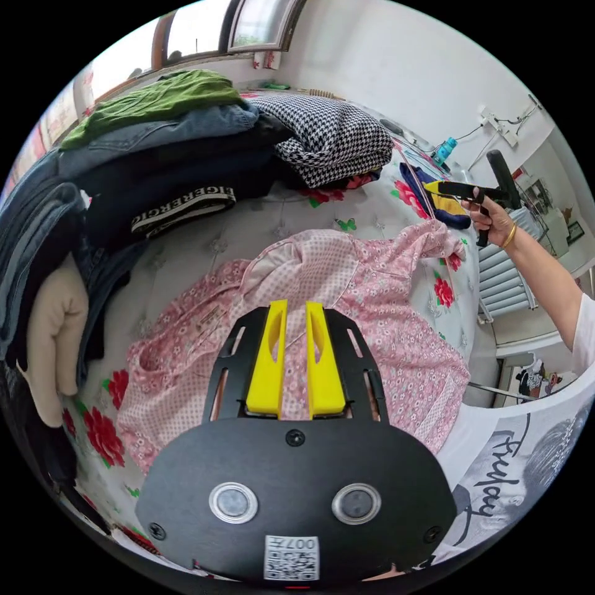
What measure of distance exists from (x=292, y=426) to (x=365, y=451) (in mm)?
25

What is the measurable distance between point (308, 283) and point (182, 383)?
19.9cm

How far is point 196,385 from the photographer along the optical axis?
0.164m

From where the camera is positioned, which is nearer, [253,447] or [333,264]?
[253,447]

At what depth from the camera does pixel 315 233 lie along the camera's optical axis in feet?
0.768

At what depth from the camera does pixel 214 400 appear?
6.0cm

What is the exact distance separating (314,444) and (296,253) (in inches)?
8.08

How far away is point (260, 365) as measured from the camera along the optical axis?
7.5 centimetres

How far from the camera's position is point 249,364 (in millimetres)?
75

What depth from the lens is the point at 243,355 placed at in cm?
7.9

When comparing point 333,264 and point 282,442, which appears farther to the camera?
point 333,264

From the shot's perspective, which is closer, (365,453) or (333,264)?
(365,453)

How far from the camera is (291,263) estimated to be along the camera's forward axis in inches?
8.40

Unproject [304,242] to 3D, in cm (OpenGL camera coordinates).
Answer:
(0.4, 8.1, -22.2)

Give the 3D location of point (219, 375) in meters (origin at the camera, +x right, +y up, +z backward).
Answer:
(-0.037, -0.032, -0.069)

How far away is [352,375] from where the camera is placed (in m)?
0.072

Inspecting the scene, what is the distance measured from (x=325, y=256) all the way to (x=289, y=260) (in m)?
0.054

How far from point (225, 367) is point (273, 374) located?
2.3cm

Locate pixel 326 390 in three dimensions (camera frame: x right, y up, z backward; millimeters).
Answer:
(10, -36, -67)

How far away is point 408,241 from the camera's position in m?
0.282

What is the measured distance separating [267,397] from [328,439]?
0.095ft
